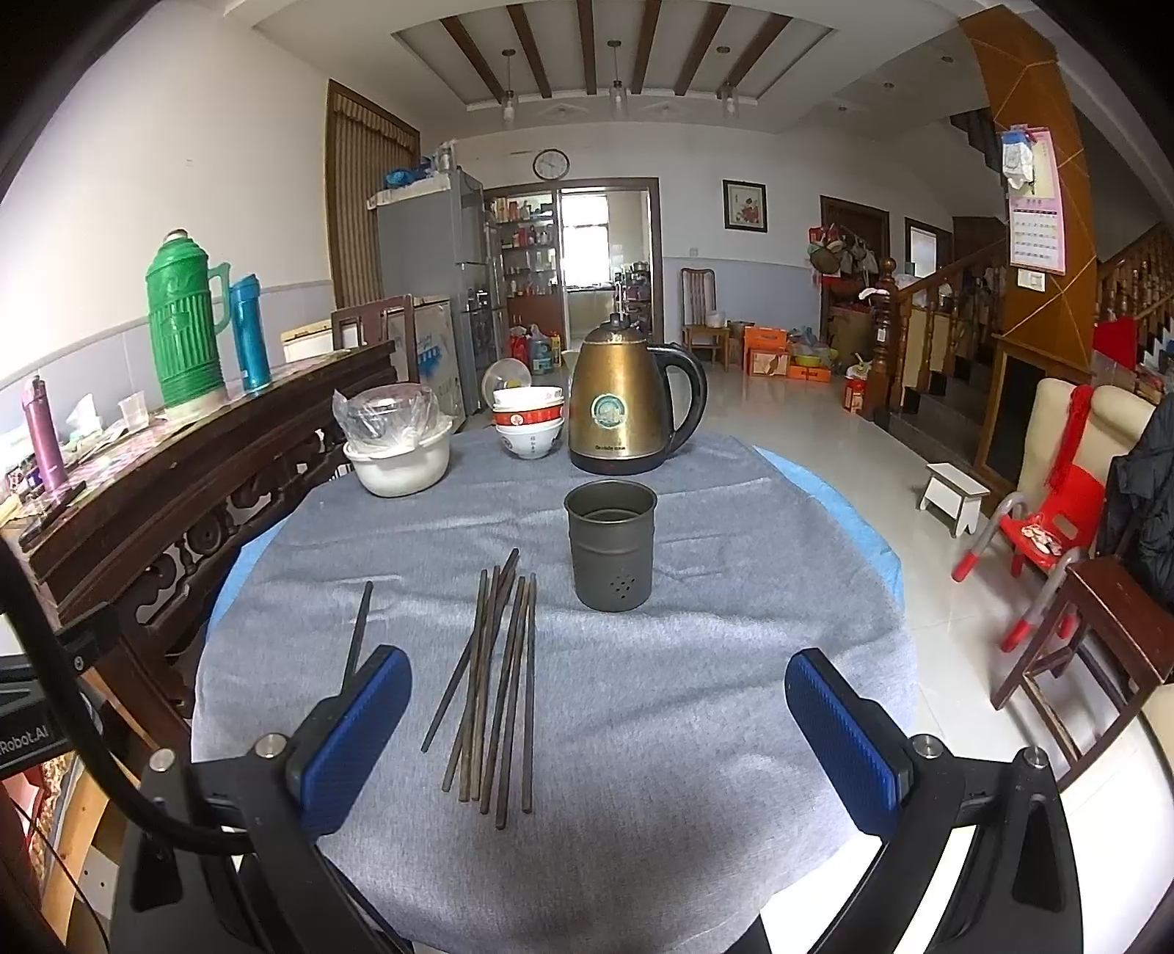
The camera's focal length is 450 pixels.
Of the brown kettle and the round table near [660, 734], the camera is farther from the brown kettle.
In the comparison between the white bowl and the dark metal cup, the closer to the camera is the dark metal cup.
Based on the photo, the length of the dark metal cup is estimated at 12.4 centimeters.
